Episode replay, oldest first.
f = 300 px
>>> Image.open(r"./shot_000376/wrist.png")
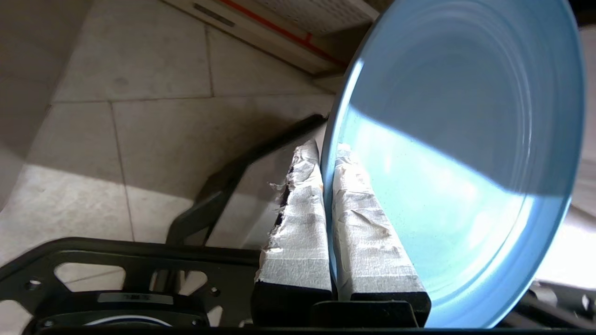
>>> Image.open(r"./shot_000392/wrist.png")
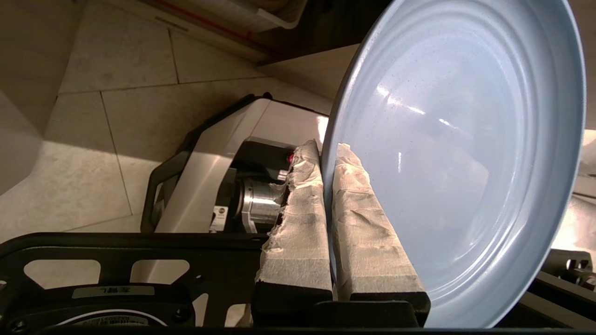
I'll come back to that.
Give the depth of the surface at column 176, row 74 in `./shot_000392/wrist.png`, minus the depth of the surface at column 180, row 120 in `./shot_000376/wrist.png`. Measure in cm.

18.7 cm.

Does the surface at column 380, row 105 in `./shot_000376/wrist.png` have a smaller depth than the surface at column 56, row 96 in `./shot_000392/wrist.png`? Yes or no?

Yes.

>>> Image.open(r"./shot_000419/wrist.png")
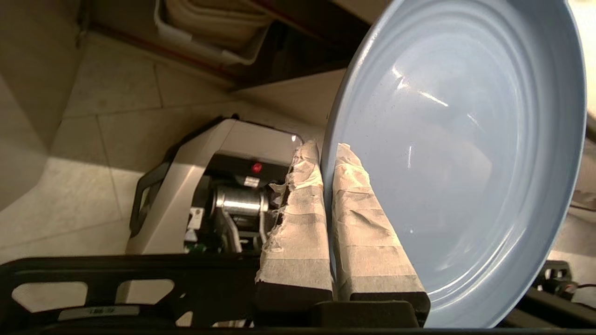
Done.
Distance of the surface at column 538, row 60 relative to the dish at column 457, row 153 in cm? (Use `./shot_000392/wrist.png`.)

Approximately 6.7 cm.

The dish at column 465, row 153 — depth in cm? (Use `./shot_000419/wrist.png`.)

Approximately 17.5 cm.

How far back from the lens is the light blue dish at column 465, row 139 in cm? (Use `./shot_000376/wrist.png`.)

Approximately 17.9 cm.

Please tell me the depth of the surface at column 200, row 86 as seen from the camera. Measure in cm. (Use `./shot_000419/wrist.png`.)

Approximately 98.6 cm.

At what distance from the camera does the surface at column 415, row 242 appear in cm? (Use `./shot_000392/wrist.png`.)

Approximately 17.5 cm.

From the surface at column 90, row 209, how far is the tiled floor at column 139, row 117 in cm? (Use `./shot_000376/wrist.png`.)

Approximately 19.5 cm.

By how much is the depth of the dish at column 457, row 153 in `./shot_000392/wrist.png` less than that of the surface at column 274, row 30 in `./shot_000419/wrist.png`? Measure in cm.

66.5 cm.

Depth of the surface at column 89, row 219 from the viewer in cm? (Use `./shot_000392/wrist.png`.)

Approximately 76.9 cm.

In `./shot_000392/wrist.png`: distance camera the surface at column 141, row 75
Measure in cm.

Approximately 75.1 cm.

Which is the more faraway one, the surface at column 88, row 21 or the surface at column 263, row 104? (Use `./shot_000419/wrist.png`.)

The surface at column 263, row 104.

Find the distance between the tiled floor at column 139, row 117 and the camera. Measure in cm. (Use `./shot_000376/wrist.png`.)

Approximately 56.6 cm.

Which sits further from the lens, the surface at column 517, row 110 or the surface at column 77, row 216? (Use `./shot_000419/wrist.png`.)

The surface at column 77, row 216.

